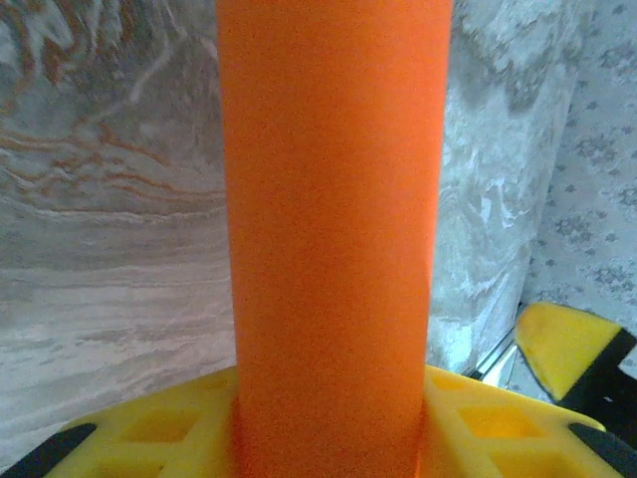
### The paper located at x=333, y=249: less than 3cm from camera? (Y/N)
N

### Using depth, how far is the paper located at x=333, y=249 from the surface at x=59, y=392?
roughly 10.7cm

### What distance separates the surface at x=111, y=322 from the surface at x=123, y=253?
They're about 2.1cm apart.

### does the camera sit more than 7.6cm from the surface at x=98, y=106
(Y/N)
Y

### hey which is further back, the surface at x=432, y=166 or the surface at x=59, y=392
I'd go with the surface at x=59, y=392.

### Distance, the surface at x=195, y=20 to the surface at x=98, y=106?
Roughly 3.8cm in a straight line.

